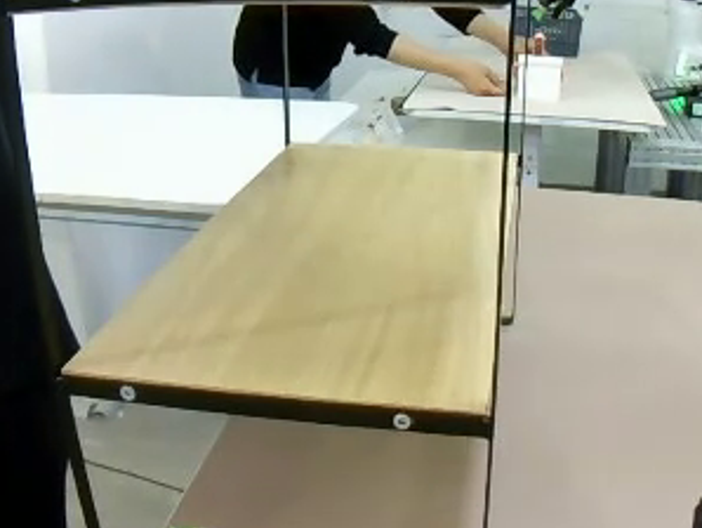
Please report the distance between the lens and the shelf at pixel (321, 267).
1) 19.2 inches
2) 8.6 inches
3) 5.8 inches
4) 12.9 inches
1)

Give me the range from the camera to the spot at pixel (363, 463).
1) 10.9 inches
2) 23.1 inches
2)

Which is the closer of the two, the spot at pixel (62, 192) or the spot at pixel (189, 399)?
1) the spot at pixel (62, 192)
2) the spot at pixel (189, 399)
2)

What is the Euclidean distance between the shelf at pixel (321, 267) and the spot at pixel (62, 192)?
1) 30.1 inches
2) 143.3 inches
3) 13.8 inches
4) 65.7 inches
1)

